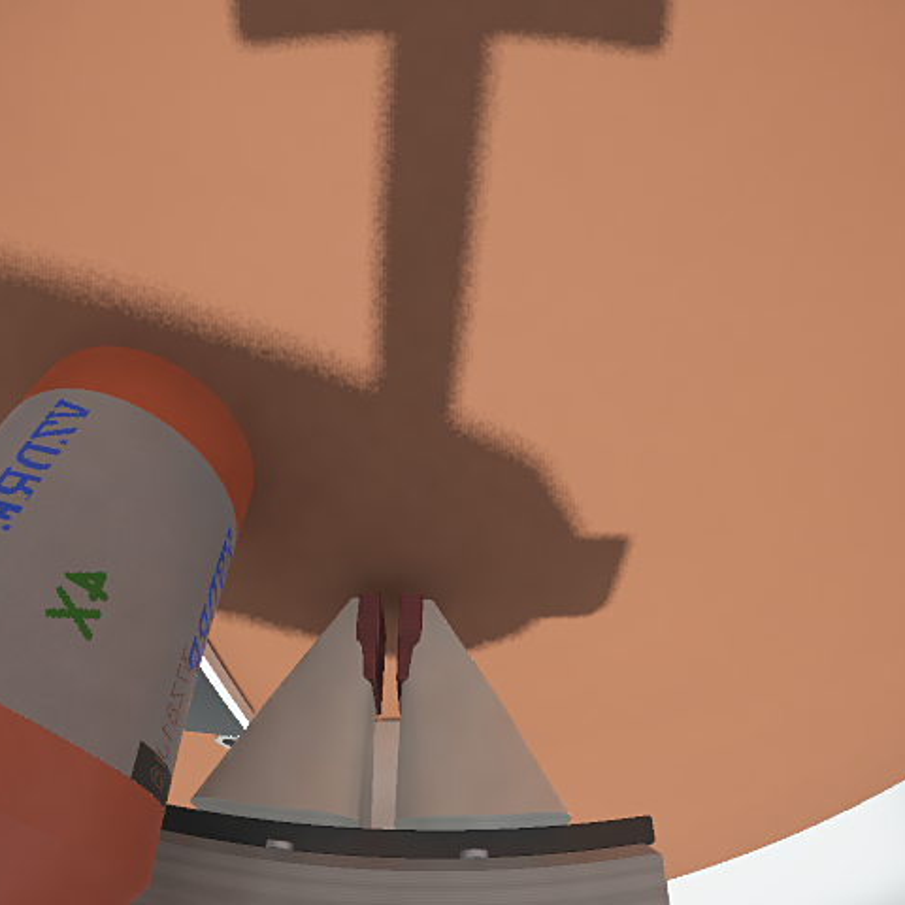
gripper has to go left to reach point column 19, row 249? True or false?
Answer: true
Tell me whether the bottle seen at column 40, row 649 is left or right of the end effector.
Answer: left
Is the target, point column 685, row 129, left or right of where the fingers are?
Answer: right
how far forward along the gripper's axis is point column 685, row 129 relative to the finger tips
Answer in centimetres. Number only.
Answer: 0.6
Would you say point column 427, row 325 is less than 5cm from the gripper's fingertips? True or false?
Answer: false
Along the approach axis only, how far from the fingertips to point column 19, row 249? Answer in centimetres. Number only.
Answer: 0.6
